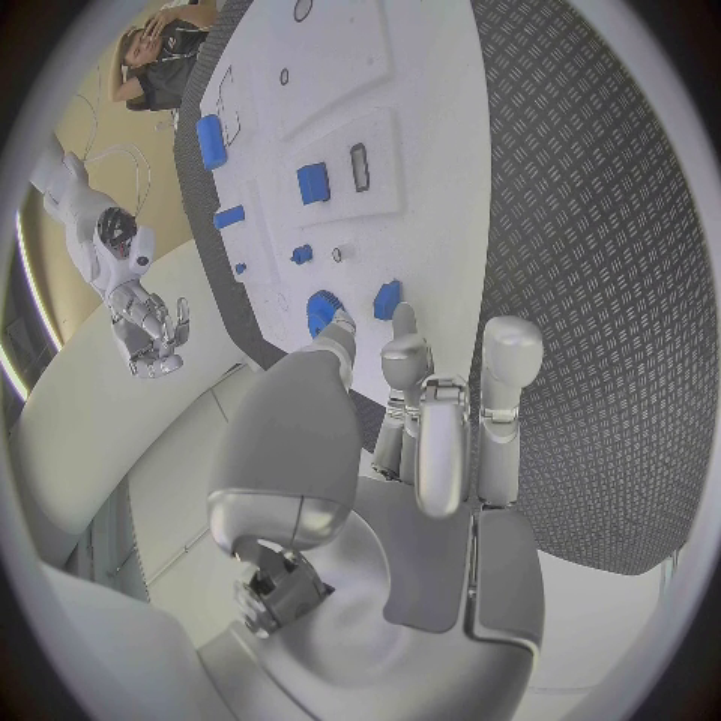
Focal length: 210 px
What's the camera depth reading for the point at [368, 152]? 9.9 centimetres.
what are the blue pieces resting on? the blue pieces are on a white board or tabletop with a dark textured surface beside it.
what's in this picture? a fisheye view past a silver robot hand reaching toward blue parts on a white board, with another robot hand and a person in the background.
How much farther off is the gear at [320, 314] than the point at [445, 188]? 10.3 centimetres.
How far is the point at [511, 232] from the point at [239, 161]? 27.9 centimetres.
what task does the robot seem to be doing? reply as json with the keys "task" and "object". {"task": "handling parts on a board, possibly for assembly", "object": "blue gear-like part"}
